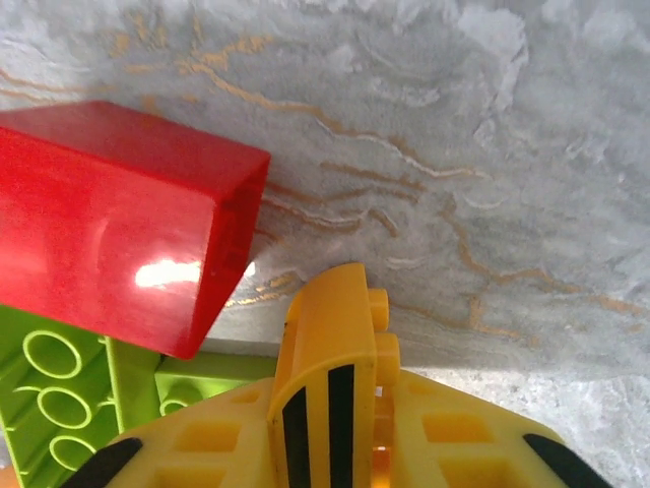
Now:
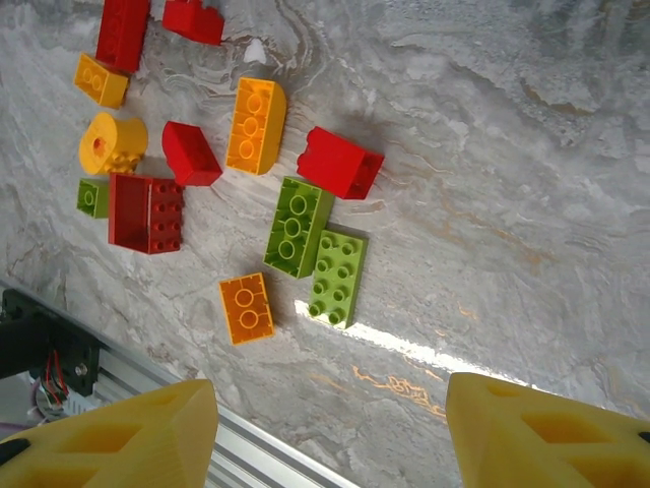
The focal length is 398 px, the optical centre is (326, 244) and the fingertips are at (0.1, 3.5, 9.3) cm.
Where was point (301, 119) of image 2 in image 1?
out of view
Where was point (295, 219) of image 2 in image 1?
[60, 388]
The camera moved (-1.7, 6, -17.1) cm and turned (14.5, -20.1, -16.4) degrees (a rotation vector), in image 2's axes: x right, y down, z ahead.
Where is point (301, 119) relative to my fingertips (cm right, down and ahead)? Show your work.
In image 1: out of view, so can't triangulate
Estimated depth ≈ 28.2 cm
Right of the camera = (x - centre x) · depth / focal length = (301 - 326) · 28.2 / 398 = -1.8 cm
Down from the camera = (y - centre y) · depth / focal length = (119 - 244) · 28.2 / 398 = -8.9 cm
From the fingertips = (right, down, depth) - fingertips = (-1.8, -8.9, 28.2) - (0.1, 3.5, 9.3) = (-1.9, -12.4, 18.9) cm
If I closed now, would that point be between the fingertips? no
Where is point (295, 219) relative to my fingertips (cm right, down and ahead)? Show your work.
In image 1: (60, 388)
Lens distortion: small
Corrected for the turn = (60, 388) rotated by (-14.5, 20.1, 16.4) degrees = (174, 417)
Disparity in y = 417 - 219 = 198 px
Pixels from centre = 417 - 244 = 173 px
Depth = (focal length · move down - pixels from centre · move ahead) / disparity = (398 · 6 - 173 · (-17.1)) / 198 = (2388 - (-2958.3)) / 198 = 5346.3 / 198 = 27.0 cm
Right of the camera = (x - centre x) · depth / focal length = (295 - 326) · 27.0 / 398 = -2.1 cm
Down from the camera = (y - centre y) · depth / focal length = (219 - 244) · 27.0 / 398 = -1.7 cm
From the fingertips = (right, down, depth) - fingertips = (-2.1, -1.7, 27.0) - (0.1, 3.5, 9.3) = (-2.2, -5.2, 17.7) cm
If I closed now, would that point be between the fingertips? no
